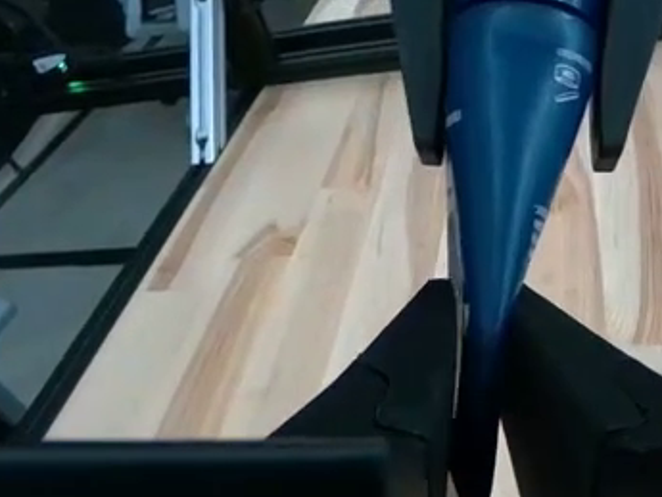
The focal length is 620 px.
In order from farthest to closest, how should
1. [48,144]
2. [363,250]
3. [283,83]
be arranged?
[48,144], [283,83], [363,250]

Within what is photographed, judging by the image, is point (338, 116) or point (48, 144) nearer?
point (338, 116)

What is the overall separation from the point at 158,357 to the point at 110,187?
77.79 inches

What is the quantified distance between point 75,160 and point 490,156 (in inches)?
99.92

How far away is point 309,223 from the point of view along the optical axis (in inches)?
15.74

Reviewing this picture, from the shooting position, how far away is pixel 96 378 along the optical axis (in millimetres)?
357

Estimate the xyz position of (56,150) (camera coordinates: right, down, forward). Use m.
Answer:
(-1.034, -0.380, 2.544)

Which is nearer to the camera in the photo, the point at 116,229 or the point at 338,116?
the point at 338,116

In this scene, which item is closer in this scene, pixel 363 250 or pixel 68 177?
pixel 363 250

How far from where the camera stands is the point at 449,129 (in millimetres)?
100

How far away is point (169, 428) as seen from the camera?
0.317 metres

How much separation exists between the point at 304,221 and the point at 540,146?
1.031ft

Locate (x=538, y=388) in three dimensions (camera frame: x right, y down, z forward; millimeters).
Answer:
(26, 18, 77)

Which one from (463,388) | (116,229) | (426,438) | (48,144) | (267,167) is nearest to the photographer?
(426,438)

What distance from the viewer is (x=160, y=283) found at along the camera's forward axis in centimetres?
40.1

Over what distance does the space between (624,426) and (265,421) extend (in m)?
0.259

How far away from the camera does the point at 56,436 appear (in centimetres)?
33.7

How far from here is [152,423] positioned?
32.4cm

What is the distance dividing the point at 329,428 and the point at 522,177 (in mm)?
51

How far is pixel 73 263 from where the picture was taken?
1.932 m

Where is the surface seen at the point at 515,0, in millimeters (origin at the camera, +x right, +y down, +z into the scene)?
(30, -41, 98)

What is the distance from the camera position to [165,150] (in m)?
0.526

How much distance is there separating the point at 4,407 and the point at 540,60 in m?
0.791
